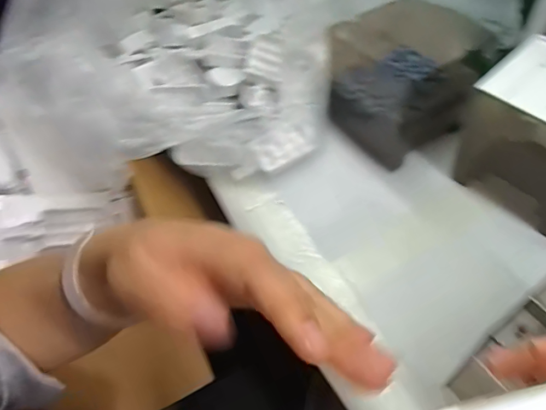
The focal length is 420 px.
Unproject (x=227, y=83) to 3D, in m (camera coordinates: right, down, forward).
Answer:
(-0.057, -0.164, 0.592)

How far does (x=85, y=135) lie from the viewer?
49.7 centimetres

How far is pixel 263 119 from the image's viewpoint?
54.1 centimetres

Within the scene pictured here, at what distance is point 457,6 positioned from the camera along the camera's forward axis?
515 millimetres

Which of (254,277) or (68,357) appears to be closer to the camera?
(254,277)

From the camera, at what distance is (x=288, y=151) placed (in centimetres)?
54.4

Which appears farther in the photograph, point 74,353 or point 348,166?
point 348,166

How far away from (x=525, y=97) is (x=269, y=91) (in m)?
0.310

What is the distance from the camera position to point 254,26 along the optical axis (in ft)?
2.159

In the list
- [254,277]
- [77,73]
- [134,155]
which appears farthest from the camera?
[77,73]

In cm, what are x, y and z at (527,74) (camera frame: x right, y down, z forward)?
(27.8, -14.3, 43.1)

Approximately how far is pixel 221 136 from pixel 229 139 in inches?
0.41

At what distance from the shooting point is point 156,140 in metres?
0.476

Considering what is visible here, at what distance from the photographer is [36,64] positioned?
56.7 centimetres

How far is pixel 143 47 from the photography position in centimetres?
65.6

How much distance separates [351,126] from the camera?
555 millimetres

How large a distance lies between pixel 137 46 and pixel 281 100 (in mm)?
245

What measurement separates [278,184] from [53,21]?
0.349 m

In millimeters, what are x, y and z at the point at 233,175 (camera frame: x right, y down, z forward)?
(-46, -36, 548)

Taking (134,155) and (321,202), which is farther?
(321,202)

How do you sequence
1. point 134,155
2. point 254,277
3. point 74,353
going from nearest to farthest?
point 254,277
point 74,353
point 134,155

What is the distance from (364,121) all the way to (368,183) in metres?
0.084

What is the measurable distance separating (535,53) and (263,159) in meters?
0.338
